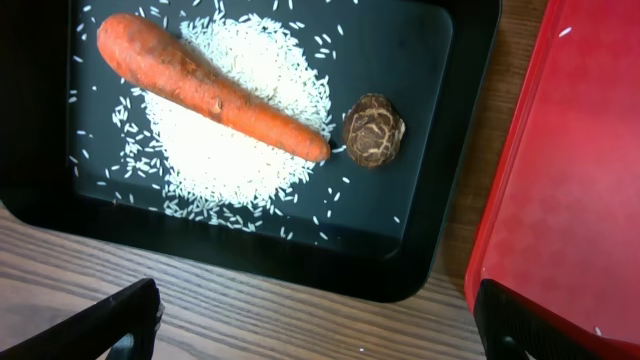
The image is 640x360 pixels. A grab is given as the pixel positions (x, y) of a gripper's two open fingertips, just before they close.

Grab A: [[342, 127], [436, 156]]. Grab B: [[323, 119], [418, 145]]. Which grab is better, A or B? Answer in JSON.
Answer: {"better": "B", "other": "blocked"}

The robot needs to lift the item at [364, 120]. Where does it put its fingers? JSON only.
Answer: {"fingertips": [[336, 165], [406, 95]]}

